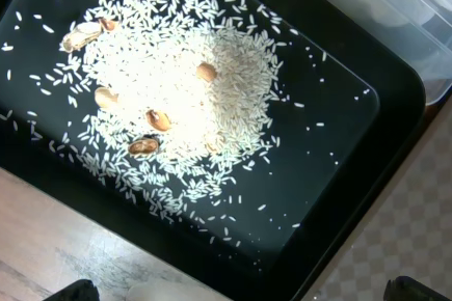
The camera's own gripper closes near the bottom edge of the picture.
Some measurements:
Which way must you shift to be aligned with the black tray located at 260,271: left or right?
right

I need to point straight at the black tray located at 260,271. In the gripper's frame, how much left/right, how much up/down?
right 1.6 cm / down 10.8 cm

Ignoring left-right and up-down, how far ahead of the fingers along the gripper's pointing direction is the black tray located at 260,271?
13.2 cm

